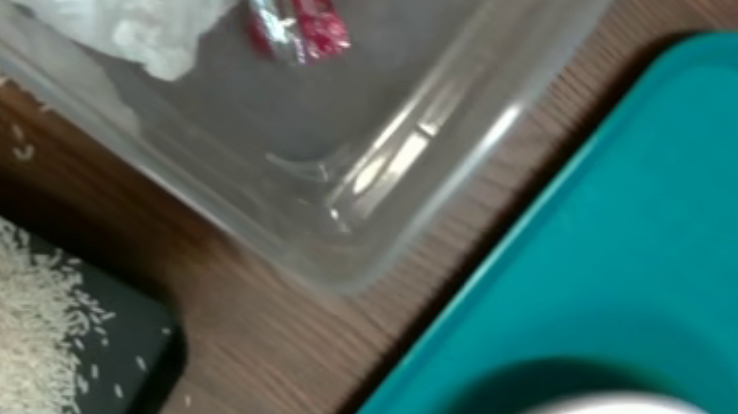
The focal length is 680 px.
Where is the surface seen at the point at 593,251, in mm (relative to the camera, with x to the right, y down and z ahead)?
(111, 22, 339)

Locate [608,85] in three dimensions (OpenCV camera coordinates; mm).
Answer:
(115, -58, 330)

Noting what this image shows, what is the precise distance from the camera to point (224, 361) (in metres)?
0.323

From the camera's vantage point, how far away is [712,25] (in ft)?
1.090

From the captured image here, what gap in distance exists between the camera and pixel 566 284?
340 mm

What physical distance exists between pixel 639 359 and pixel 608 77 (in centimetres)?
14.4

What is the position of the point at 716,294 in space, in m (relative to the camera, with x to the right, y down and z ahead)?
(0.177, 0.045, 0.353)

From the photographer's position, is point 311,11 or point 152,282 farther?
point 152,282

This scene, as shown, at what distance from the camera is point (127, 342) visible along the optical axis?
1.024ft

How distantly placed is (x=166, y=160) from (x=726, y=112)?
27.0 centimetres

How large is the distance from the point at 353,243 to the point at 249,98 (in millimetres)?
83

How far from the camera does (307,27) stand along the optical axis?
0.866 ft

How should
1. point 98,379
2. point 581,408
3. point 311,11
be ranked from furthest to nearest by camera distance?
point 581,408 → point 98,379 → point 311,11

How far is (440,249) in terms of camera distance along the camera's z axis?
329 millimetres

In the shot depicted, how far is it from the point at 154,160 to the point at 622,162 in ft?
0.731

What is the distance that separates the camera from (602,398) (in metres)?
0.344

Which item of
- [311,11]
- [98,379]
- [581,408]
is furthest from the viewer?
[581,408]

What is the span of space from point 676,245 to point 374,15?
189mm

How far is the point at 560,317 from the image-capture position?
34.2 centimetres

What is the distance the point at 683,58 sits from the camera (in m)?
0.320

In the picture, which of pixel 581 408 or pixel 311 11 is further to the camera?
pixel 581 408

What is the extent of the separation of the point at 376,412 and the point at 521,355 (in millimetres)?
79
